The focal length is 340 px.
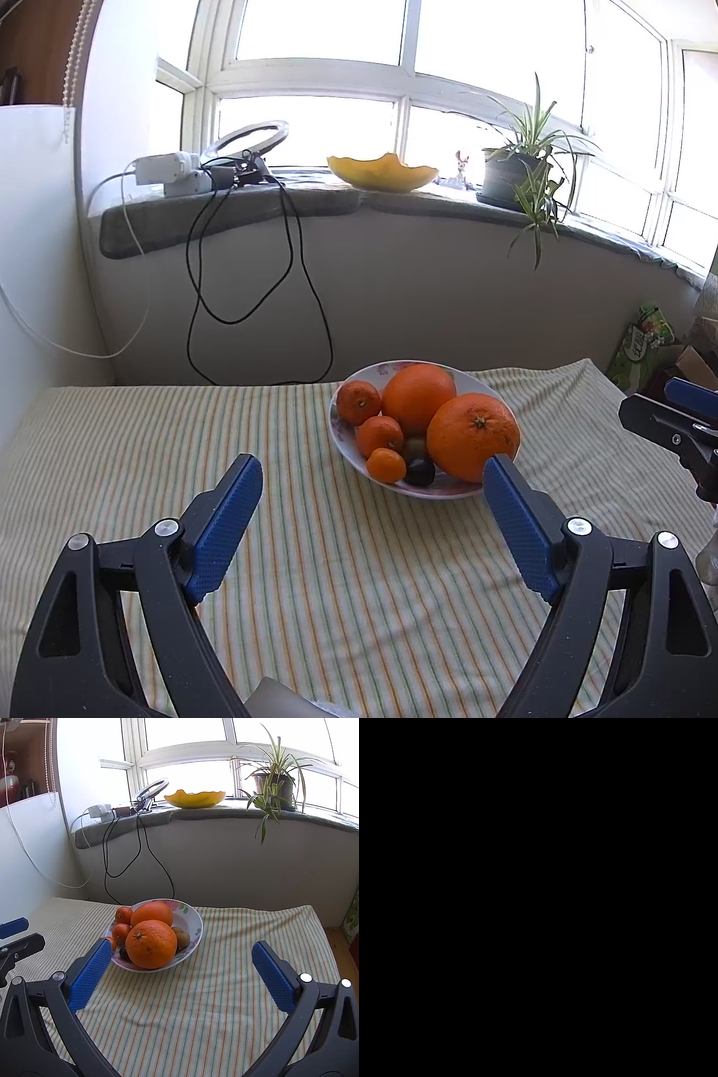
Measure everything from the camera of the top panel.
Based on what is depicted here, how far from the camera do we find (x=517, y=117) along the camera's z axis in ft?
1.715

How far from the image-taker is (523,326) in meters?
0.633

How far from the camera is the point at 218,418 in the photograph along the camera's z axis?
0.321 meters

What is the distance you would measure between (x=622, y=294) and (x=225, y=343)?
867 millimetres

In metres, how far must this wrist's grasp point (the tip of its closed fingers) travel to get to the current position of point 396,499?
0.155

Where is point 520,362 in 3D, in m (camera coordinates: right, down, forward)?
(0.351, 0.007, 0.683)

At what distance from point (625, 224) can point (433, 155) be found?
3.979 feet

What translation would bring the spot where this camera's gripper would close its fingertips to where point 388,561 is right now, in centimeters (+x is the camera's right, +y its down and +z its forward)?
(1.5, 10.8, 8.3)

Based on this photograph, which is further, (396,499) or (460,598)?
(396,499)

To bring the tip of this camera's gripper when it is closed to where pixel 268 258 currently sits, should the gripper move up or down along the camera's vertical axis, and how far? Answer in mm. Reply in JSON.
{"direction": "up", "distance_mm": 187}

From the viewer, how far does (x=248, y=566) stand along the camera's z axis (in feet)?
0.658

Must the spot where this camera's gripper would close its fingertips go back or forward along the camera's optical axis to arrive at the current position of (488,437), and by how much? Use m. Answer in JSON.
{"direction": "forward", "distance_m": 0.096}

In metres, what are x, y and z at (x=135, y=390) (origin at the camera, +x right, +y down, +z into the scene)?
(-0.267, 0.035, 0.342)

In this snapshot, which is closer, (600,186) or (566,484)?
(566,484)

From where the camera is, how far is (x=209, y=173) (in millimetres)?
437

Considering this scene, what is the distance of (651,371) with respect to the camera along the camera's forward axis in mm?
625

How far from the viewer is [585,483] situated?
26.7 centimetres

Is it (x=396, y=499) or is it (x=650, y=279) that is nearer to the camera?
(x=396, y=499)

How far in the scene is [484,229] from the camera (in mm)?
510

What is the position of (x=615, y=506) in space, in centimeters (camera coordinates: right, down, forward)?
(24.9, 14.3, 23.9)

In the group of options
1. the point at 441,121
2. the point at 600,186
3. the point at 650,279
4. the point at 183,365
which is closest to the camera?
the point at 183,365

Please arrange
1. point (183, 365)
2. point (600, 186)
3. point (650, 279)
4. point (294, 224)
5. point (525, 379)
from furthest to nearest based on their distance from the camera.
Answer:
1. point (600, 186)
2. point (650, 279)
3. point (183, 365)
4. point (294, 224)
5. point (525, 379)

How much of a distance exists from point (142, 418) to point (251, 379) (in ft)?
0.927

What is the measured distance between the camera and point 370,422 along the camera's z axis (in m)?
0.266

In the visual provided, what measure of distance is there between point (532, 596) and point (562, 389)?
28.8 cm

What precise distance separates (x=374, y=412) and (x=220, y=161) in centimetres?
56.3

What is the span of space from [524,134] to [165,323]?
756 millimetres
